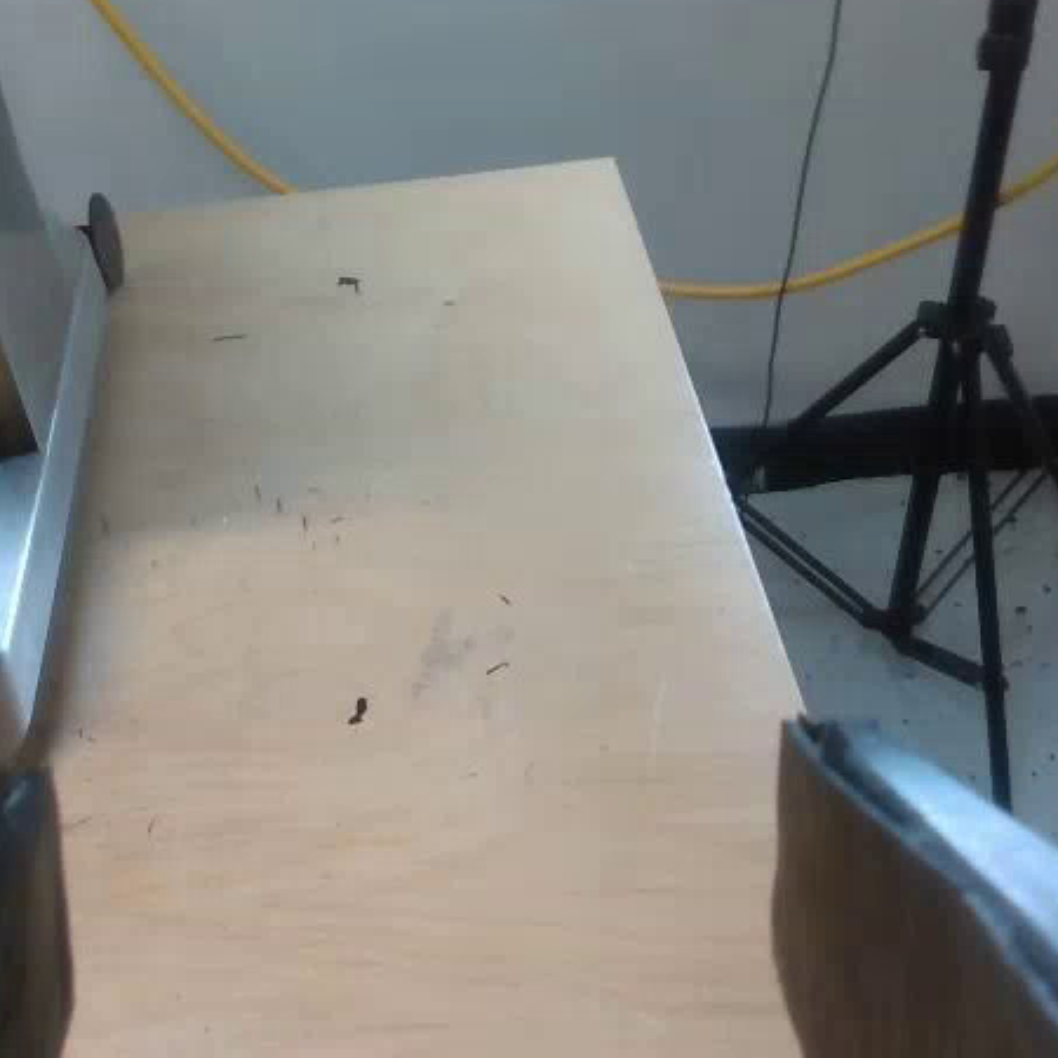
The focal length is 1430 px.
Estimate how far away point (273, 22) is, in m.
1.246
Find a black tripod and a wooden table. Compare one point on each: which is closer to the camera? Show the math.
Black tripod: pixel (951, 403), depth ≈ 128.4 cm
Wooden table: pixel (398, 516), depth ≈ 62.1 cm
Comparison: 62.1 < 128.4
Closer to the camera: wooden table
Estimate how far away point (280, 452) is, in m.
0.660
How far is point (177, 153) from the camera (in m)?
1.310
